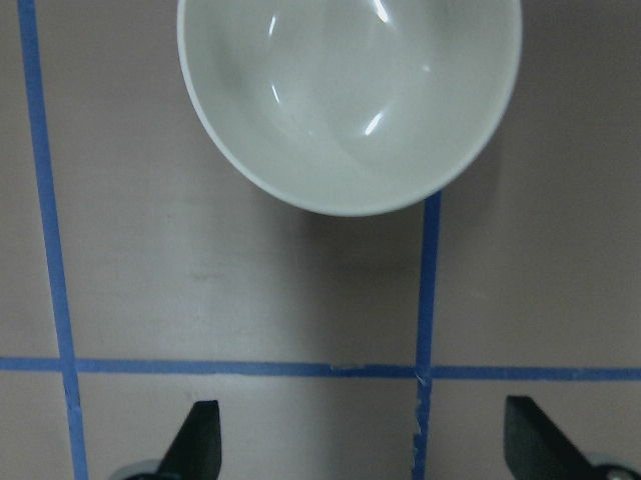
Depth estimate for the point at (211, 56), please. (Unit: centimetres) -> 22.8 centimetres
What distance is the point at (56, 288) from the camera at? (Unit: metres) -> 0.301 metres
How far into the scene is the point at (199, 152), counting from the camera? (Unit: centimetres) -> 28.3 centimetres
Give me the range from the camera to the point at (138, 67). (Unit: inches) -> 10.7 inches
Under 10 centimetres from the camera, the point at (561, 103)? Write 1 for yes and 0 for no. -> 0
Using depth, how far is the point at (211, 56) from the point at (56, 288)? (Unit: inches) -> 7.3 inches
